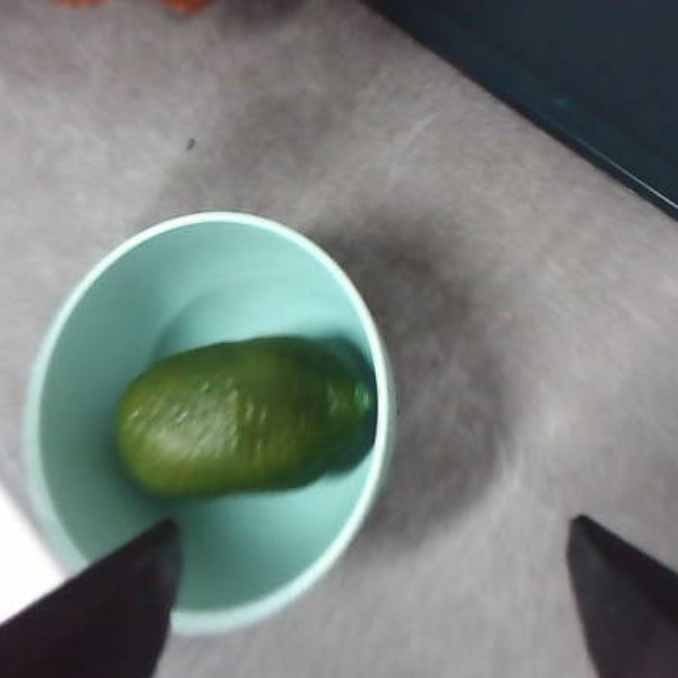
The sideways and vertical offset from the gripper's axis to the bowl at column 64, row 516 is 9.4cm left and 4.6cm down.
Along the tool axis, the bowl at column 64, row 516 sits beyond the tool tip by 7.9cm.
